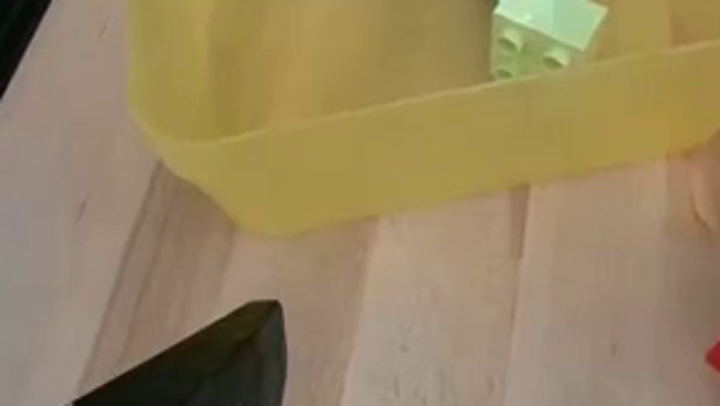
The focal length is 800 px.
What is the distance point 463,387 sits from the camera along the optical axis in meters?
0.229

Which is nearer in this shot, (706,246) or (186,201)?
(706,246)

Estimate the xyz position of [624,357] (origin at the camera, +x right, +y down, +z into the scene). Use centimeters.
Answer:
(7.7, 4.5, 22.7)

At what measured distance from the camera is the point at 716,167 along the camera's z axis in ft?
0.831

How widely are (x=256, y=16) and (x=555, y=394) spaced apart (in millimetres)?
174

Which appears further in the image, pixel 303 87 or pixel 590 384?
pixel 303 87

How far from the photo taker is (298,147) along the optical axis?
0.215m

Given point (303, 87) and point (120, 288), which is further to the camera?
point (303, 87)

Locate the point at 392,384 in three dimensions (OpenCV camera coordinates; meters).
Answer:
(0.010, 0.052, 0.232)

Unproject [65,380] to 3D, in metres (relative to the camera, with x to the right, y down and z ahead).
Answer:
(-0.084, 0.051, 0.245)

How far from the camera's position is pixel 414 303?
9.60 inches

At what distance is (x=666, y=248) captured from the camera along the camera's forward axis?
9.51 inches

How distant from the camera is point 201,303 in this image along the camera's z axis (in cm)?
25.2

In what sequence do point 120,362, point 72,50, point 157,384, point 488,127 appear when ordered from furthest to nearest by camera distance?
point 72,50 → point 120,362 → point 488,127 → point 157,384

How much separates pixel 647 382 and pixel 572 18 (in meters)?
0.113

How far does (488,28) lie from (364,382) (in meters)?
0.136

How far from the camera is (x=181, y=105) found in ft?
0.833

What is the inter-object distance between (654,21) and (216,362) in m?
0.247

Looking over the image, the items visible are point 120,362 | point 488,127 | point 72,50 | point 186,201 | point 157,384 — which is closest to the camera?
point 157,384

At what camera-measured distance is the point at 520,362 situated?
0.756 ft

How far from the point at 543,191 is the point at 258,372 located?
17.7 cm

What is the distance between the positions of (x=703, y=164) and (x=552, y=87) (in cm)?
7.9

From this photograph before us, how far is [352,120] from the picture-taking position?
208 mm
